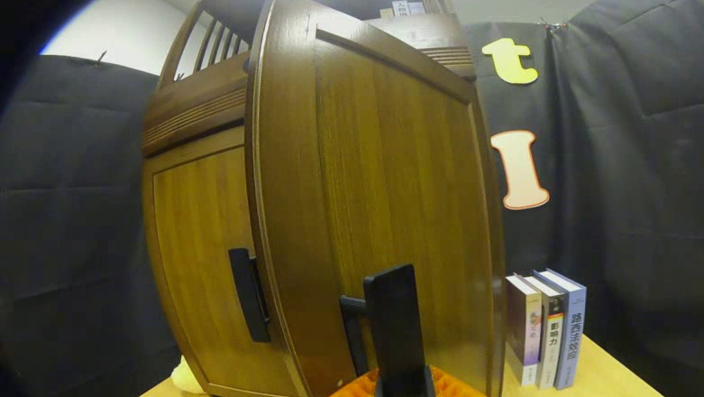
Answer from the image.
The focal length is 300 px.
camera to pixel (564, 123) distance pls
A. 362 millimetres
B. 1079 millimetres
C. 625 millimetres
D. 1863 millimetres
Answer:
C.
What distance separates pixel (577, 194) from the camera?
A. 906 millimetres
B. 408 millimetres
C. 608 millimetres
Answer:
C.
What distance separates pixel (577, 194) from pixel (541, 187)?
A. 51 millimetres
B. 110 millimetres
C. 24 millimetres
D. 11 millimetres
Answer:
B.
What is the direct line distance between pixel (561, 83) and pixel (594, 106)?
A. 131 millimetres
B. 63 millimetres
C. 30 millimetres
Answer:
A.
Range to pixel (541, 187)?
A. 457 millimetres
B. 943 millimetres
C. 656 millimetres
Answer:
C.
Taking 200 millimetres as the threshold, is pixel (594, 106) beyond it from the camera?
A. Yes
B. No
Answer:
A.
